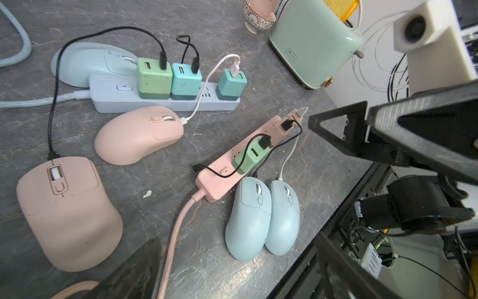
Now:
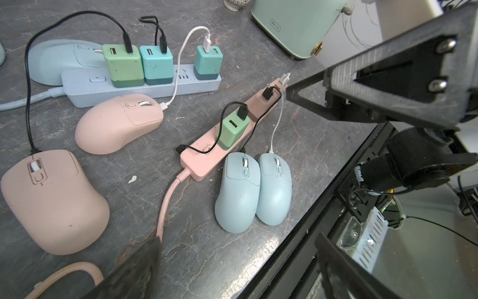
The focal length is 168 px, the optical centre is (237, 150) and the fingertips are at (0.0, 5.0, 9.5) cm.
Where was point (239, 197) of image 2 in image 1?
[251, 226]
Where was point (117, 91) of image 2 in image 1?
[142, 102]
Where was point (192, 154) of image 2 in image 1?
[210, 176]
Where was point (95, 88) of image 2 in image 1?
[122, 96]
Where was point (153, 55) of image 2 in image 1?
[185, 74]
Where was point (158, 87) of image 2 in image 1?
[181, 102]
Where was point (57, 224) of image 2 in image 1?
[71, 239]
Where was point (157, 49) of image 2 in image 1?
[188, 68]
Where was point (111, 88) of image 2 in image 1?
[137, 98]
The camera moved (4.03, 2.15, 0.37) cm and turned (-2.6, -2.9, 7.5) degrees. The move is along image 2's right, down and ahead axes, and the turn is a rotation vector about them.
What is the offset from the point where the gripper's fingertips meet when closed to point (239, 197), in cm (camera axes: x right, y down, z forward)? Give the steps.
Same point in image 1: (251, 226)
Lens distortion: small
Without the rotation = (251, 226) rotated by (2.6, 2.9, -7.5) degrees = (268, 215)
Shift in x = 268 - 239 = 29 px
Pixels from centre = 268 - 237 = 31 px
Depth = (focal length * move right - pixels from centre * move ahead) / shift = (168 * 4.03 - 31 * 0.37) / 29 = (677.04 - 11.47) / 29 = 665.57 / 29 = 23.0 cm
Right of the camera ~ 0.3 cm
Down from the camera ~ 6.1 cm
From the fingertips = (right, down, depth) - fingertips = (0.3, 6.1, 23.0) - (0.0, 5.0, 9.5) = (0.3, 1.1, 13.5) cm
If I closed now, would that point be between the fingertips? no
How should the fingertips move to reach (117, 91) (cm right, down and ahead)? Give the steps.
Same point in image 1: (142, 102)
Lens distortion: small
Without the rotation = (142, 102) rotated by (2.6, 2.9, -7.5) degrees = (146, 107)
Shift in x = 146 - 117 = 29 px
Pixels from centre = 146 - 237 = -91 px
Depth = (focal length * move right - pixels from centre * move ahead) / shift = (168 * 4.03 - (-91) * 0.37) / 29 = (677.04 - (-33.67)) / 29 = 710.71 / 29 = 24.5 cm
Right of the camera ~ -17.5 cm
Down from the camera ~ -8.1 cm
From the fingertips = (right, down, depth) - fingertips = (-17.5, -8.1, 24.5) - (0.0, 5.0, 9.5) = (-17.5, -13.1, 15.0) cm
If I closed now, would that point be between the fingertips? no
